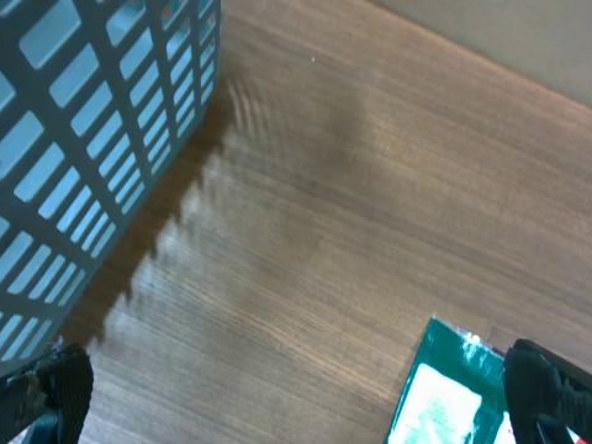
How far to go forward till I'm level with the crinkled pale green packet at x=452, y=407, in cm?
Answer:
14.1
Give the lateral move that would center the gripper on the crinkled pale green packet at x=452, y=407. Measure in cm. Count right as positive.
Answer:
11.7
